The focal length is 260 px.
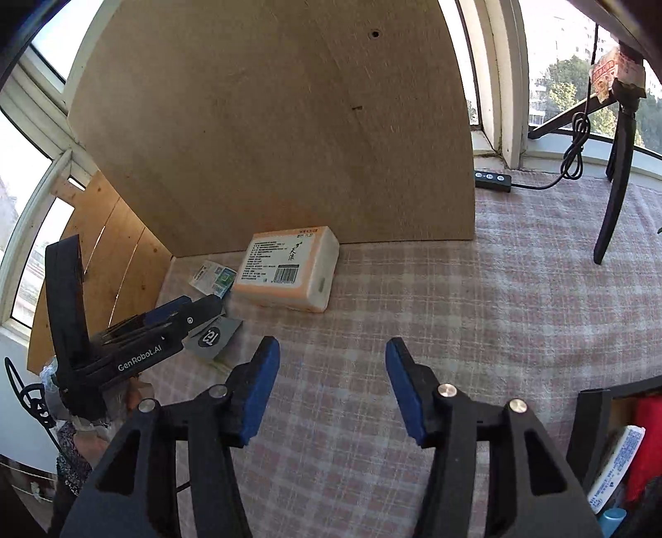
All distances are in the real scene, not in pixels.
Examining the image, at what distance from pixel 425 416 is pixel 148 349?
15.3cm

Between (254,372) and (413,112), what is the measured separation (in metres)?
0.189

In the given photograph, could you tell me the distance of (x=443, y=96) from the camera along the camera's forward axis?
13.2 cm

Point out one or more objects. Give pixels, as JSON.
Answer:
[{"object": "black storage box", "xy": [588, 431]}, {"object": "tripod", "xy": [617, 178]}]

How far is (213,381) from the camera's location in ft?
0.968

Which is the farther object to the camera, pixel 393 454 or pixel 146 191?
pixel 146 191

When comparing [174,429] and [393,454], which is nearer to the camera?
[174,429]

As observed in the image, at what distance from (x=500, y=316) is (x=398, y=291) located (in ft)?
0.341

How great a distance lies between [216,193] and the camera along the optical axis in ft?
0.919

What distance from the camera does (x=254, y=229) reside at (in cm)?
32.1

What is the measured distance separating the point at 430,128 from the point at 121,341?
26.5 cm

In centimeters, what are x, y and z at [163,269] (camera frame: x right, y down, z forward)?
(-36.8, -1.2, 46.6)

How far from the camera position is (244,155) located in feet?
0.735

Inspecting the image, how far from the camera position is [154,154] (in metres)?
0.244

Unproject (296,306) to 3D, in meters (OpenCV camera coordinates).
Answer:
(-0.037, 0.033, 0.260)

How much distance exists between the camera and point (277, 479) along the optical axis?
0.203 meters

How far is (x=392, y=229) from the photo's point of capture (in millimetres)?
257

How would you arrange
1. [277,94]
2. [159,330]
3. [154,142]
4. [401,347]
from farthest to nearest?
[154,142] > [277,94] > [159,330] > [401,347]
